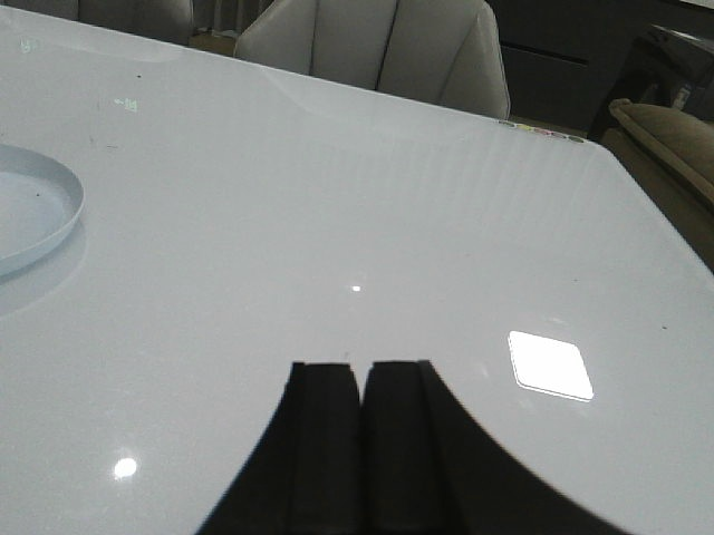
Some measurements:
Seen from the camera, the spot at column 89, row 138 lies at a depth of 53 centimetres.
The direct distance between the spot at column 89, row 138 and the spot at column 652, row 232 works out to 61 centimetres.
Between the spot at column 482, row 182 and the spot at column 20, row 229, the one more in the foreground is the spot at column 20, row 229.
